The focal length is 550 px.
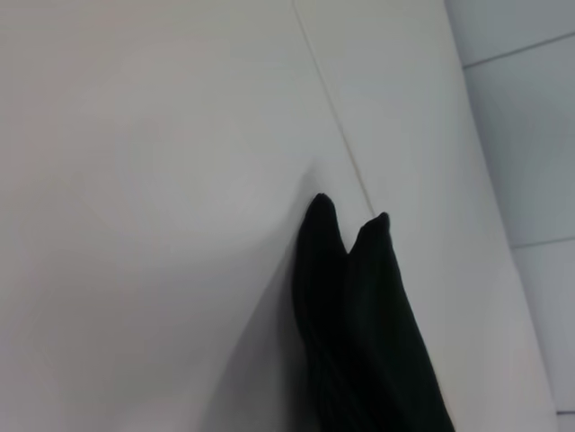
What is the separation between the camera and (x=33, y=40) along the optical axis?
15.3 centimetres

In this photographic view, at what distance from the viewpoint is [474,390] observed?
541 millimetres

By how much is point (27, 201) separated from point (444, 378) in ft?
1.301

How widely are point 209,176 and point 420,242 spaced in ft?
0.992

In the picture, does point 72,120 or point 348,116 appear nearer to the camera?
point 72,120

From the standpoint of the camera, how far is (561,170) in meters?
0.935

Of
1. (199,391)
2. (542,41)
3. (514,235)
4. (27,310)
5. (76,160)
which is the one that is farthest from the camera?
(514,235)

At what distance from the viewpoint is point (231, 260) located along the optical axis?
0.715ft

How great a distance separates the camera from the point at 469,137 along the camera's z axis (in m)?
0.815

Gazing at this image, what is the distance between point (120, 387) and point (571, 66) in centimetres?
90.0

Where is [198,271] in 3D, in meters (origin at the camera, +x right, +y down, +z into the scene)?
(-0.030, 0.019, 0.198)

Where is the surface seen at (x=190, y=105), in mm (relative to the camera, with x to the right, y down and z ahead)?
(-35, -44, 213)

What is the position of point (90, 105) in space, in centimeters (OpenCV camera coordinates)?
(-5.8, -3.4, 16.7)

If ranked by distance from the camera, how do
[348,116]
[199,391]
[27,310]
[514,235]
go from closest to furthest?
[27,310] < [199,391] < [348,116] < [514,235]

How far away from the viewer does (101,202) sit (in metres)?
0.163

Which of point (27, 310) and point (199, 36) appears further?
point (199, 36)

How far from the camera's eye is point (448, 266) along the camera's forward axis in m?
0.550

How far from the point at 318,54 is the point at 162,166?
18.7cm

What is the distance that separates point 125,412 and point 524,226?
0.977m

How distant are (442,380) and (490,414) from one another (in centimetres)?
17.6

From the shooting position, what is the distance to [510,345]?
780 millimetres

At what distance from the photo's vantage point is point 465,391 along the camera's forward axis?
1.666 feet

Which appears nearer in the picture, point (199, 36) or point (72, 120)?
point (72, 120)
